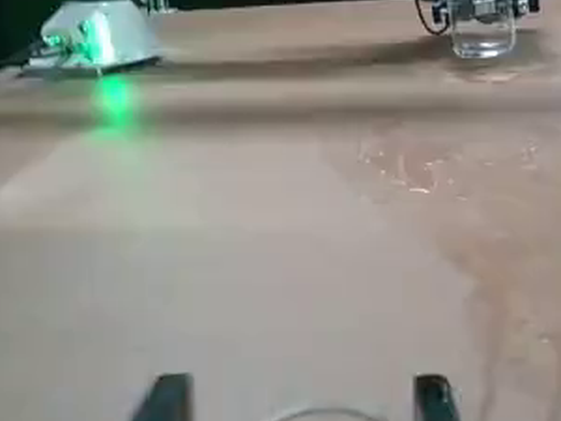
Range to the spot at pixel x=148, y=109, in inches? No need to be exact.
About 38 inches from the camera.
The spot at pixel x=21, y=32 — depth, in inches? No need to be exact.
Somewhere near 53 inches.
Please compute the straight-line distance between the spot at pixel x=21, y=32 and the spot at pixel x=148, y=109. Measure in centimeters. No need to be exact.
Roughly 52 centimeters.
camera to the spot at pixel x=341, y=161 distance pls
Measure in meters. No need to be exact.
About 0.71 meters from the camera.
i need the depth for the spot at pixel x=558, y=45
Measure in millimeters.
I'd estimate 1104 millimeters.
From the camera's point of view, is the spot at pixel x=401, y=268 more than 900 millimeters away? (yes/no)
No
